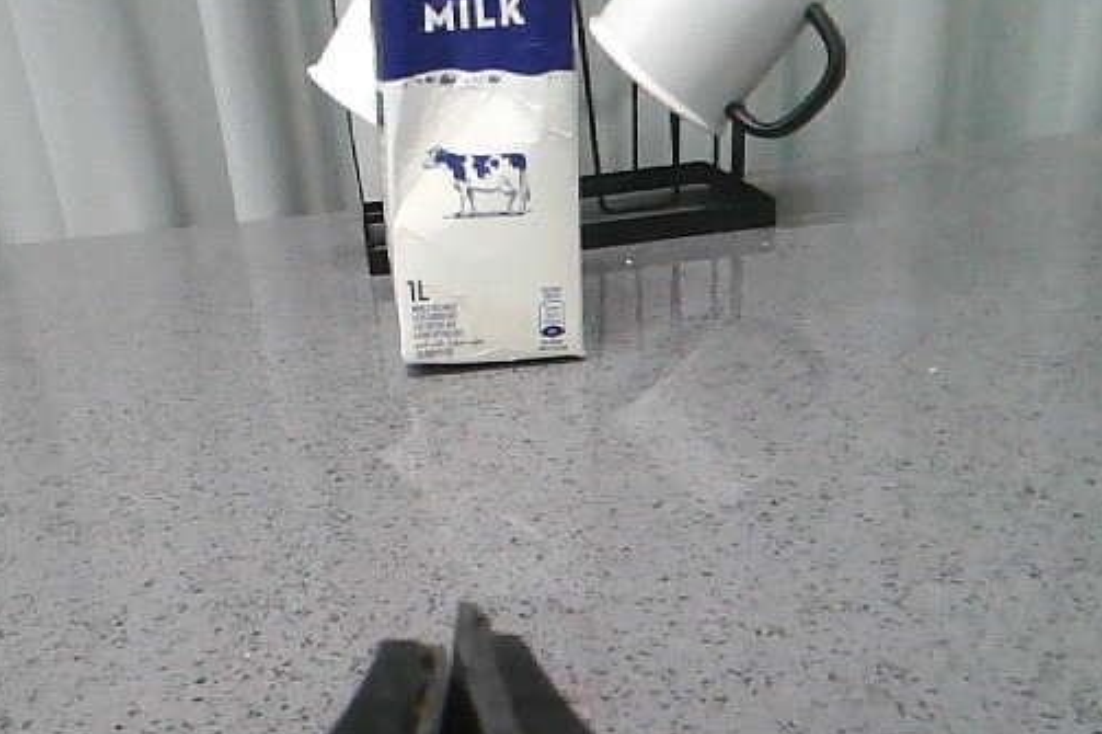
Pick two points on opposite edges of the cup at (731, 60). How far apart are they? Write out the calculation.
Physical span ≈ 11.0 cm
Edge pixels: (614, 60), (844, 60)
Span in the image = 844 − 614 = 230 px
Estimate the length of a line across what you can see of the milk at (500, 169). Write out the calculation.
Physical span ≈ 7.1 cm
Edge pixels: (384, 174), (577, 167)
Span in the image = √((577 − 384)² + (174 − 167)²) = 193 px
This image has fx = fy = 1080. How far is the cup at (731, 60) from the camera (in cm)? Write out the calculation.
Distance = focal length × physical span / span in the image = 1080 × 11.0 / 230 = 51.7 cm
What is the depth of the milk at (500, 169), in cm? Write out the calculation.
Distance = focal length × physical span / span in the image = 1080 × 7.1 / 193 = 39.7 cm
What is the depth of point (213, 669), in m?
0.263
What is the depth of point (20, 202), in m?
0.735
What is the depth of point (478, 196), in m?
0.399
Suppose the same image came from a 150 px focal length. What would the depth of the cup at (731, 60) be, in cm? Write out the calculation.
Distance = focal length × physical span / span in the image = 150 × 11.0 / 230 = 7.2 cm
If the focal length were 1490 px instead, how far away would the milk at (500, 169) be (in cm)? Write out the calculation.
Distance = focal length × physical span / span in the image = 1490 × 7.1 / 193 = 54.8 cm
